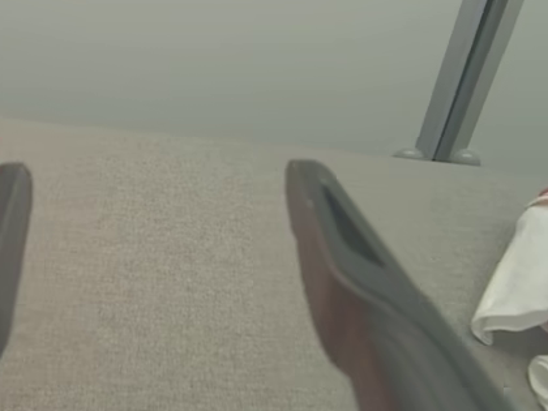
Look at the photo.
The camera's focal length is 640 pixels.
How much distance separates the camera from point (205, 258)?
32.7 centimeters from the camera.
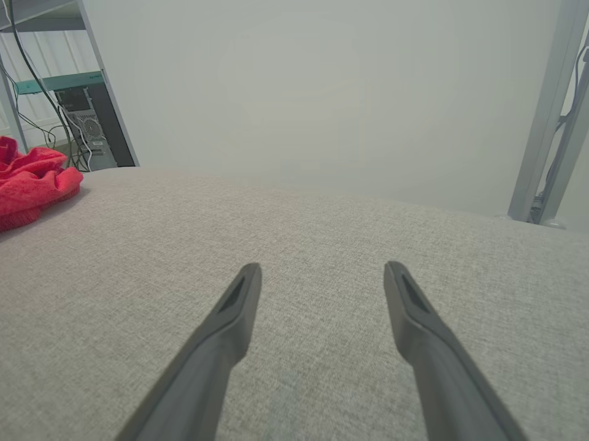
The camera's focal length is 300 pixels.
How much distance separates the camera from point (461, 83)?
43.9 centimeters from the camera.
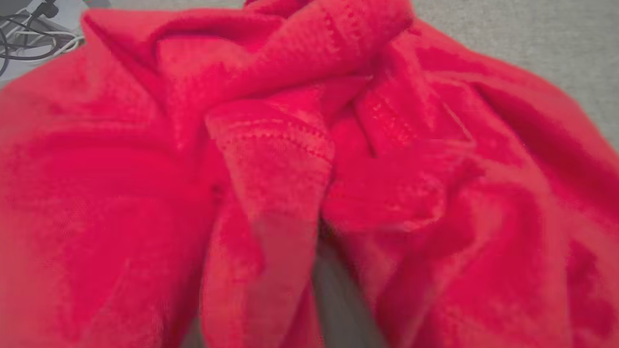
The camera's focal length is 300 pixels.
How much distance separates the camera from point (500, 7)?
15.5 centimeters from the camera.
